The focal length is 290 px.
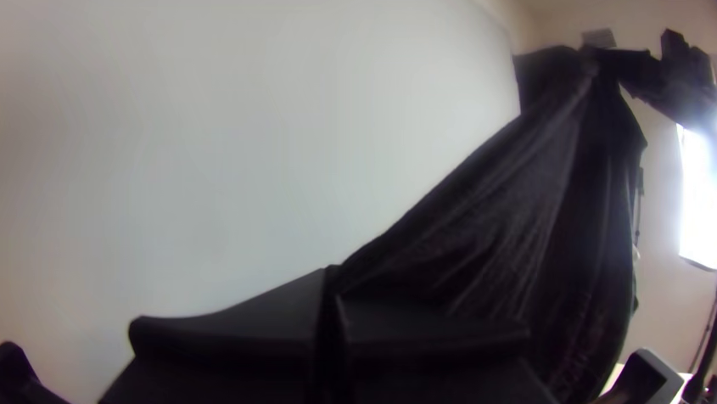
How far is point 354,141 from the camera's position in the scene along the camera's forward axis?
531mm

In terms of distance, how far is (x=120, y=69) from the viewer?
0.923ft

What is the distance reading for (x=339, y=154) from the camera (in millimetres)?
513

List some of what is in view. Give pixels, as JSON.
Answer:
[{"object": "overexposed pane", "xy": [699, 210]}]

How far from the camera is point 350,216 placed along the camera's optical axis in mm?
534

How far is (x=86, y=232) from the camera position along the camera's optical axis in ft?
0.88

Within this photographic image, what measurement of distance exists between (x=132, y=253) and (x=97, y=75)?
0.27 metres

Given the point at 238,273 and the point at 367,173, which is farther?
the point at 367,173

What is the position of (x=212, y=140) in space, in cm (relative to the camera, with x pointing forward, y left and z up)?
(37.9, 20.9, 9.0)

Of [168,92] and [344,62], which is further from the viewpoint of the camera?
[344,62]

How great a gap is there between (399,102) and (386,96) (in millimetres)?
37

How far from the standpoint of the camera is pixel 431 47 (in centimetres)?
66.8

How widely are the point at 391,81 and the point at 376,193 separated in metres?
0.24

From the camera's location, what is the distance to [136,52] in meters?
0.29

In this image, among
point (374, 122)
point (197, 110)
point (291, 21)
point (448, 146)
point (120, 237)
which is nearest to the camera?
point (120, 237)

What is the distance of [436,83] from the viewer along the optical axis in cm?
67.7

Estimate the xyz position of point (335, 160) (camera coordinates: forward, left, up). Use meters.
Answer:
(0.509, 0.040, 0.072)

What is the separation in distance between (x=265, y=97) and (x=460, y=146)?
52.9 cm
